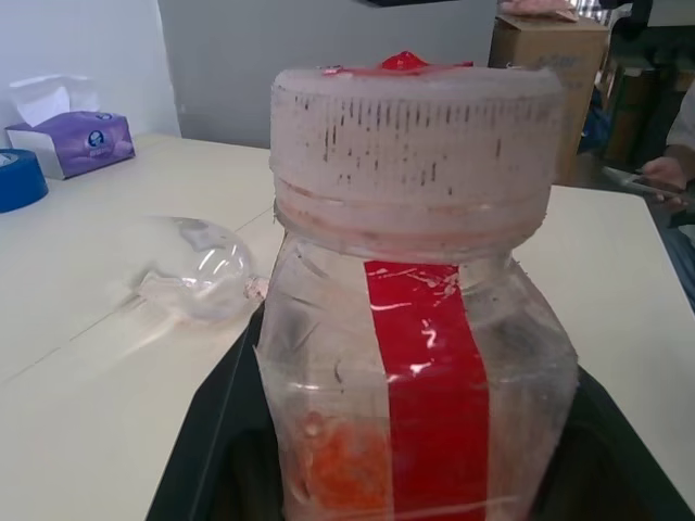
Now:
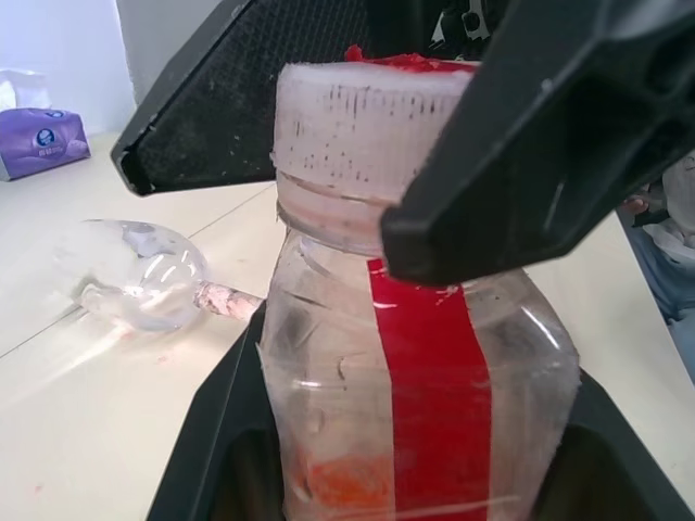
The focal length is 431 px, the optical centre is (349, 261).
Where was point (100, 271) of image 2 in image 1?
[160, 263]
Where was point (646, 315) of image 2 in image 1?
[677, 314]
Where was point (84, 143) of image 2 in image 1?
[129, 144]
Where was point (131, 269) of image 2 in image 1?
[187, 262]
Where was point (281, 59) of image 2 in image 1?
moved
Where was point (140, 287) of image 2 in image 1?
[194, 278]
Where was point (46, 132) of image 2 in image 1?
[96, 134]
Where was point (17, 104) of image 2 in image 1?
[71, 108]
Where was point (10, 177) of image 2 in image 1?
[64, 176]
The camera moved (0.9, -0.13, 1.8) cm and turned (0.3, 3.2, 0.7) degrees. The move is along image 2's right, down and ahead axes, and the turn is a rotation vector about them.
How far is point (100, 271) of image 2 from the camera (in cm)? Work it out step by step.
Match in image 1: (160, 263)
Lens distortion: small
Without the rotation = (160, 263) rotated by (-0.3, -3.2, -0.7) degrees = (131, 268)
Shift in x = 131 - 100 = 31 px
Pixels from centre = 131 - 349 = -218 px
Depth = (focal length * move right - pixels from centre * move ahead) / shift = (431 * 0.9 - (-218) * 1.8) / 31 = (387.9 - (-392.4)) / 31 = 780.3 / 31 = 25.2 cm
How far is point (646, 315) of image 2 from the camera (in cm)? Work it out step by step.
Match in image 1: (677, 314)
Lens distortion: small
Without the rotation = (677, 314) rotated by (-0.3, -3.2, -0.7) degrees = (641, 310)
Shift in x = 641 - 646 = -5 px, too small to triangulate
Depth ≈ 29.9 cm
